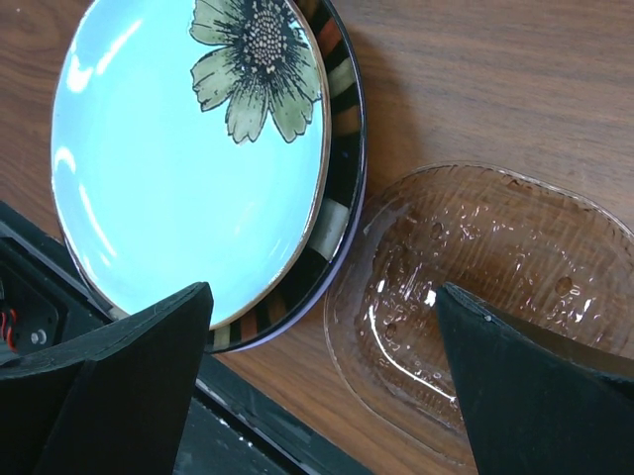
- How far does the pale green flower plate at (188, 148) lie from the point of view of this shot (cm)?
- around 21.9 centimeters
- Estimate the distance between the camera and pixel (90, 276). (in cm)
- around 23.7 centimeters
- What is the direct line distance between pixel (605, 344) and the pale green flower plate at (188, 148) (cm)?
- around 23.4 centimeters
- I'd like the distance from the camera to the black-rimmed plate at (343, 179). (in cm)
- around 17.4 centimeters
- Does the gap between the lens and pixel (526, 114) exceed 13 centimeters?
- yes
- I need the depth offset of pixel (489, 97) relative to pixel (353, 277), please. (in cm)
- around -3.5 centimeters
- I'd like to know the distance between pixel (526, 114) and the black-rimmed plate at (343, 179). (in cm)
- around 9.8 centimeters
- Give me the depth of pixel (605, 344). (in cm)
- around 17.9 centimeters
